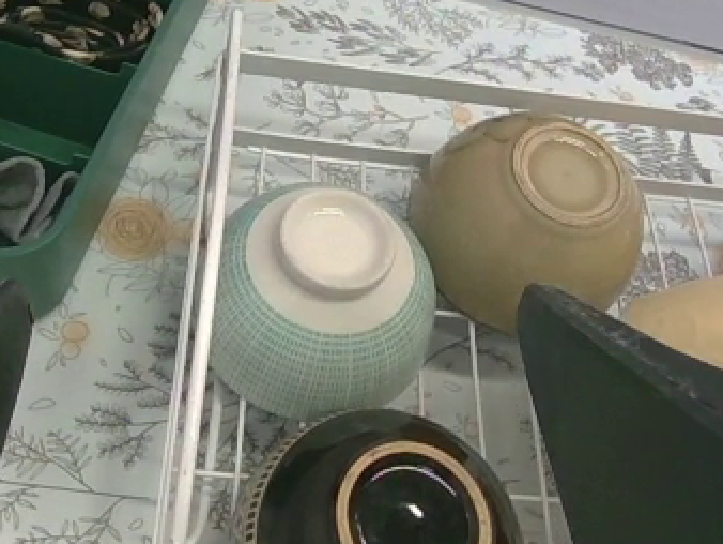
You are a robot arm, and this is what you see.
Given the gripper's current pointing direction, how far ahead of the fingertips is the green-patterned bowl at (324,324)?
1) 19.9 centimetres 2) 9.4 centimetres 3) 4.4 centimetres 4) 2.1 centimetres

2

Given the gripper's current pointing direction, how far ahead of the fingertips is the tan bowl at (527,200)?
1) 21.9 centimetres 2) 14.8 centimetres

2

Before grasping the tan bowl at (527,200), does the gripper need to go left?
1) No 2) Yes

1

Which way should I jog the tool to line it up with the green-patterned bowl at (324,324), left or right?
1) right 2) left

1

